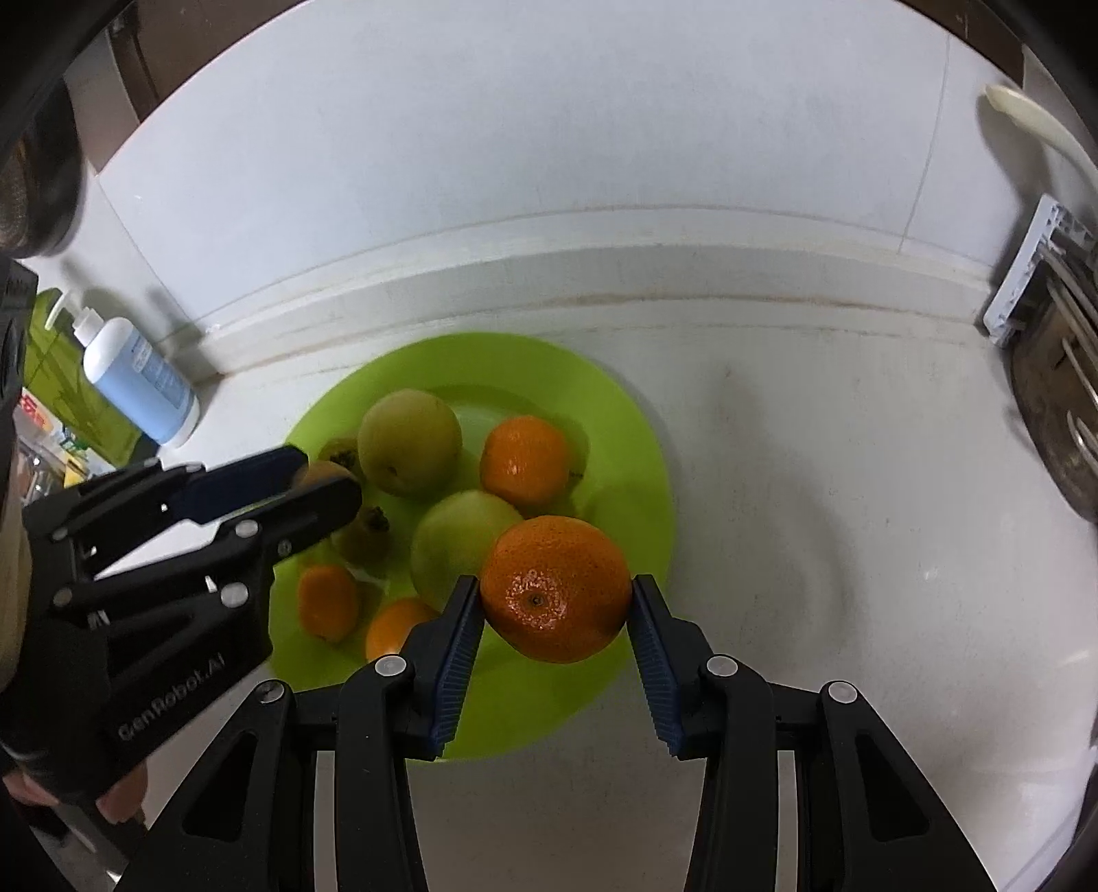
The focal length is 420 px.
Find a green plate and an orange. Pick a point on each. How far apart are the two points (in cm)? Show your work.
Green plate: at (489, 379), depth ≈ 22.4 cm
Orange: at (554, 577), depth ≈ 10.1 cm
Offset in the image plane ≈ 8.4 cm
Depth offset = 22.4 - 10.1 = 12.3 cm
Straight-line distance = √(offset in the image plane² + depth offset²) = √(8.4² + 12.3²) = 14.9 cm
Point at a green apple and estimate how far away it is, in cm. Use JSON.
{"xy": [459, 531], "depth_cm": 14.3}
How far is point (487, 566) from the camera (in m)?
0.111
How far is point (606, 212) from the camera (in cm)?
22.0
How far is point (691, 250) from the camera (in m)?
0.227
